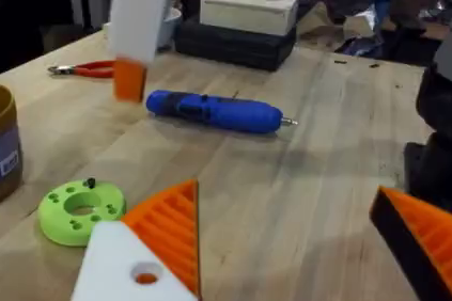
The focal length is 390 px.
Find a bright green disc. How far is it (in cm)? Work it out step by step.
Position in the image: (77, 206)
Endpoints: (46, 235), (111, 184)
Apparent size = √((111 − 46)² + (235 − 184)²) = 83 px
Real size ≈ 8.8 cm
Distance = focal length × real size / apparent size = 390 × 8.8 / 83 = 41.3 cm
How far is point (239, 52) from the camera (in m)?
0.79
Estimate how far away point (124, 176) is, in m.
0.48
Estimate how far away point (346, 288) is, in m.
0.36
